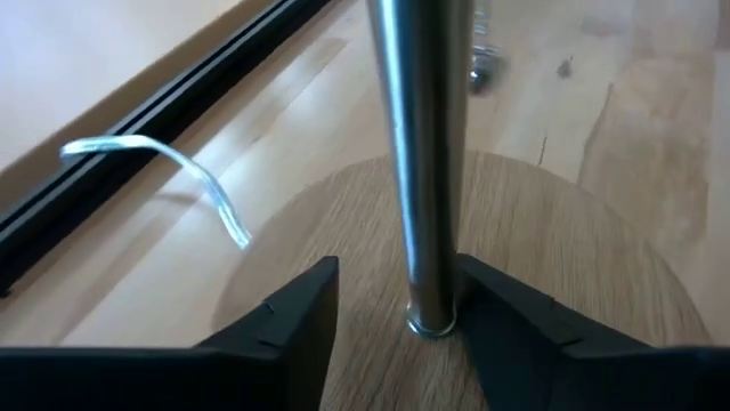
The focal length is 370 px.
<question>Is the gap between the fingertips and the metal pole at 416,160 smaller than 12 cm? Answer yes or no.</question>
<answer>yes</answer>
